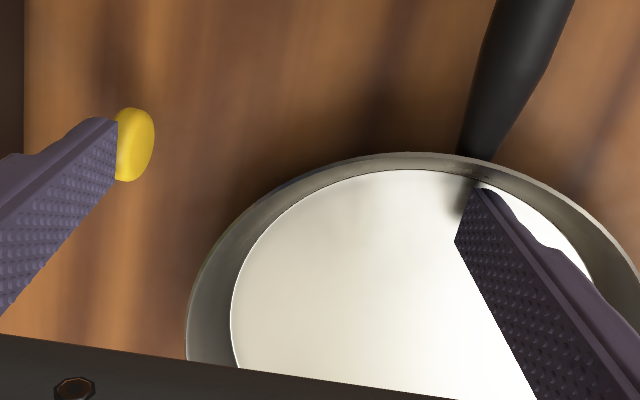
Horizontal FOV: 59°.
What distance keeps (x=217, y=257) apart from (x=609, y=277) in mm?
152

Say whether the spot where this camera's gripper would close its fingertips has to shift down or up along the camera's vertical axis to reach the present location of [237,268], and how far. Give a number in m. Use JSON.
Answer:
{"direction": "down", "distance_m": 0.036}

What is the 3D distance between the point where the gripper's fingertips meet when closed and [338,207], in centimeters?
3.1

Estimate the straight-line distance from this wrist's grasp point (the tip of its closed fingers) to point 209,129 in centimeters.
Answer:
5.0

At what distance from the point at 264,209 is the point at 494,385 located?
132mm

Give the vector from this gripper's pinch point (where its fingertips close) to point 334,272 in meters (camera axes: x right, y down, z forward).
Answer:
(0.016, 0.037, 0.035)

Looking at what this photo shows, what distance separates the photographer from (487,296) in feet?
0.587

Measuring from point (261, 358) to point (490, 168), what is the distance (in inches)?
5.54

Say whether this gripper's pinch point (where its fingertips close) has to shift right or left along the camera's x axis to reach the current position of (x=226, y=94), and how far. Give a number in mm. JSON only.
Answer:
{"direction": "left", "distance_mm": 28}

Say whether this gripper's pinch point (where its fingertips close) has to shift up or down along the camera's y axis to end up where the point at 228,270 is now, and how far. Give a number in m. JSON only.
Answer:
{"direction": "down", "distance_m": 0.036}

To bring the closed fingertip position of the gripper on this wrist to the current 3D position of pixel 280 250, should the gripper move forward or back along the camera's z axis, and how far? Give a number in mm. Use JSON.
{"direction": "forward", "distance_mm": 35}

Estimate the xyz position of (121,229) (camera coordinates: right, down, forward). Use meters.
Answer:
(-0.090, 0.013, 0.256)

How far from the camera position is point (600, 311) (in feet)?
0.451

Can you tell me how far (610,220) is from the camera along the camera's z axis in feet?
0.734

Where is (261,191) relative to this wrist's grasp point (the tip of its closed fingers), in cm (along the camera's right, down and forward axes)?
(-1.6, 0.2, 3.2)

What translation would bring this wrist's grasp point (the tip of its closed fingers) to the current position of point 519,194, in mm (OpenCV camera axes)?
(85, 4, 7)

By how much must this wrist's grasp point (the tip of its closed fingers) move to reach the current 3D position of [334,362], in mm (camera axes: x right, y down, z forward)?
(16, 81, 52)

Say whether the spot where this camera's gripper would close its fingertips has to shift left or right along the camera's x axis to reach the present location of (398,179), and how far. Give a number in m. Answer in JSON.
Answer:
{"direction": "right", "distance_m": 0.041}

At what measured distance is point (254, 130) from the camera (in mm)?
231

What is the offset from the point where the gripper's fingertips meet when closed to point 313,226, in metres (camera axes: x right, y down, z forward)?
(0.007, 0.017, 0.029)
